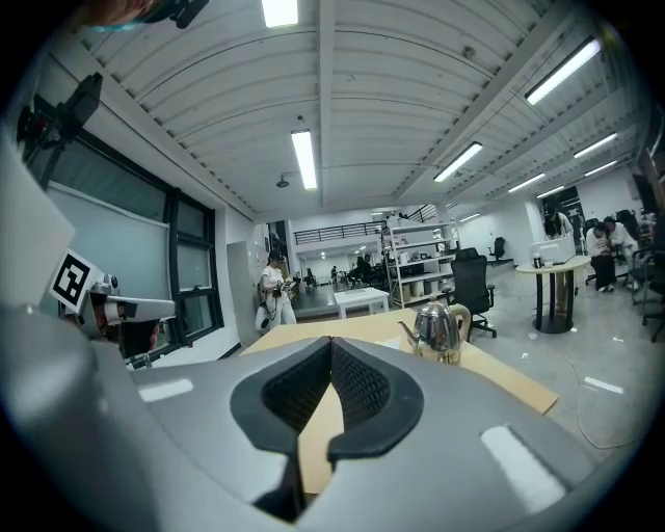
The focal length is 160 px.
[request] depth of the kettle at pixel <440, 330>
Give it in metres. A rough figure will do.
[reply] It's 0.36 m away.
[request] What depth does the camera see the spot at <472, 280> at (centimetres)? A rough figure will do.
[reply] The depth is 163 cm.
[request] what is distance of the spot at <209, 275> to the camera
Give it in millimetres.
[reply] I'd say 2285 mm.
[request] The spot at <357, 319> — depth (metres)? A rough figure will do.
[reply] 1.00 m from the camera.
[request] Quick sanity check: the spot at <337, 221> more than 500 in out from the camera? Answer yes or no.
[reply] No.
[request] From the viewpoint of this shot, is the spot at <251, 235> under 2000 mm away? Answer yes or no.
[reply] No.
